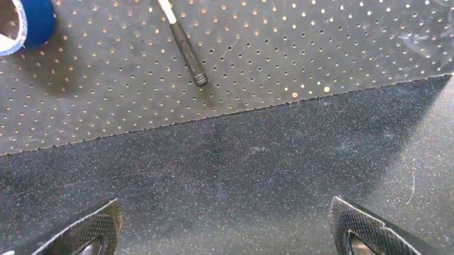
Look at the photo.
the pegboard near (x=101, y=84) L-R distance from jaws (meters; count left as positive) = 0.184
the pegboard near (x=101, y=84) forward separation from the gripper tips along the gripper's axis (meters) = 0.248
